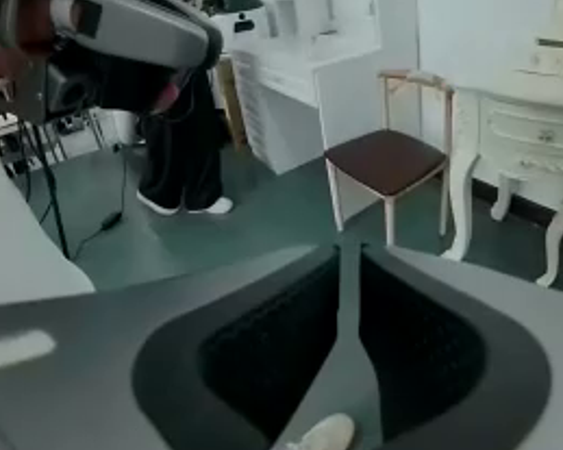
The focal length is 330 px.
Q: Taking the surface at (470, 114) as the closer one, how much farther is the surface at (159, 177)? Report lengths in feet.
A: 4.0ft
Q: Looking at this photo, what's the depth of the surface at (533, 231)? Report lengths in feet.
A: 4.5ft
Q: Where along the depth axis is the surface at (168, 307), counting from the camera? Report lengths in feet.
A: 0.3ft
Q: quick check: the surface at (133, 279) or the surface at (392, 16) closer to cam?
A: the surface at (392, 16)
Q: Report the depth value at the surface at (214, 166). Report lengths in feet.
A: 6.6ft
